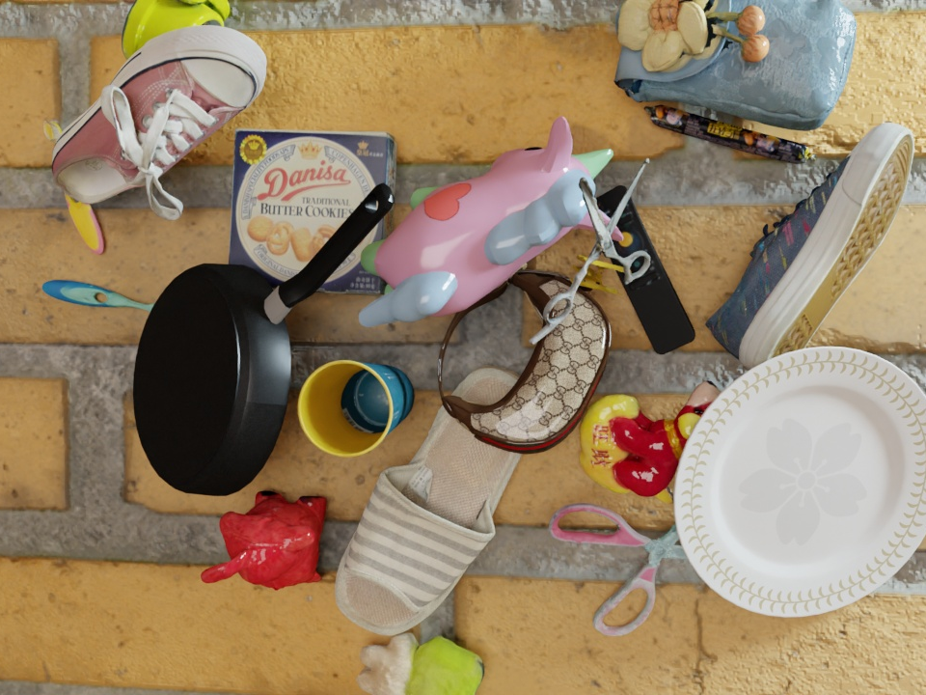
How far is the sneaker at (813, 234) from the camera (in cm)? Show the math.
Edges: (903, 127), (734, 356)
Physical size across the line of sight ≈ 24.2 cm
Size in pixels = √((903 - 734)² + (356 - 127)²) = 285 px
Focal length ≈ 890 px
Distance = focal length × physical size / size in pixels = 890 × 24.2 / 285 = 75.6 cm
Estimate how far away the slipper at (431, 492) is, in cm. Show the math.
Edges: (516, 378), (339, 611)
Physical size across the line of sight ≈ 26.4 cm
Size in pixels = √((516 - 339)² + (611 - 378)²) = 293 px
Distance = focal length × physical size / size in pixels = 890 × 26.4 / 293 = 80.2 cm
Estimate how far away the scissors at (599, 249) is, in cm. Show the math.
Edges: (648, 159), (532, 343)
Physical size across the line of sight ≈ 17.5 cm
Size in pixels = √((648 - 532)² + (343 - 159)²) = 218 px
Distance = focal length × physical size / size in pixels = 890 × 17.5 / 218 = 71.4 cm
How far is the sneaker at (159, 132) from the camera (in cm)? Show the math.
Edges: (210, 25), (91, 204)
Physical size across the line of sight ≈ 18.6 cm
Size in pixels = √((210 - 91)² + (204 - 25)²) = 215 px
Distance = focal length × physical size / size in pixels = 890 × 18.6 / 215 = 77.0 cm
